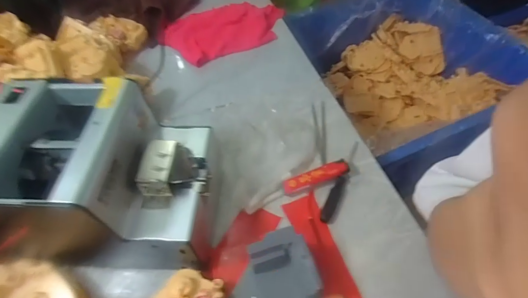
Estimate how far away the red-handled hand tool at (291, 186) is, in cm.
35.8
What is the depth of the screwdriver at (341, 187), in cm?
36.6
